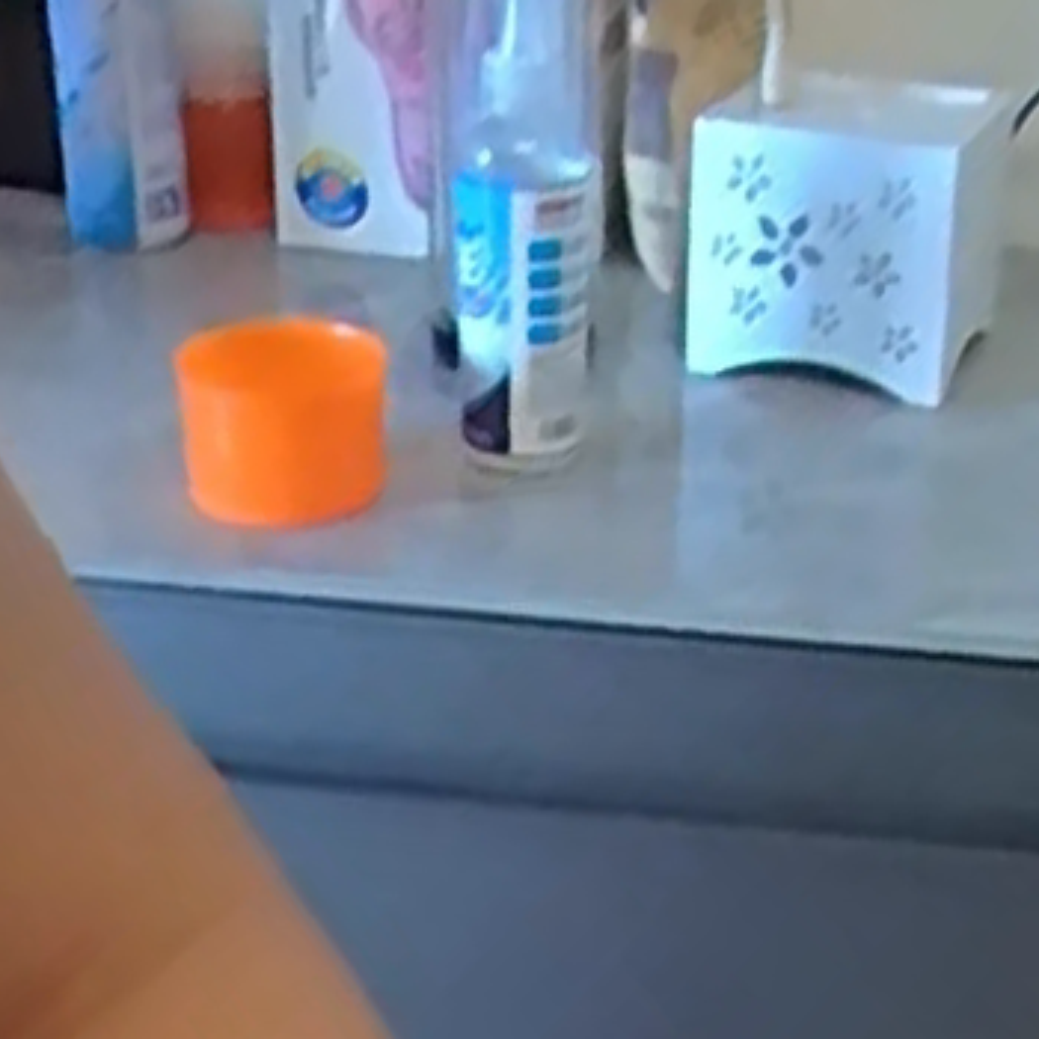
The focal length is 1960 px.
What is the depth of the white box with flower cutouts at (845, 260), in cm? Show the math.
Opposite edges: (905, 81), (905, 403)
Actual size ≈ 12.5 cm
Size in the image = 403 − 81 = 322 px
Distance = focal length × actual size ÷ size in the image = 1960 × 12.5 ÷ 322 = 76.1 cm
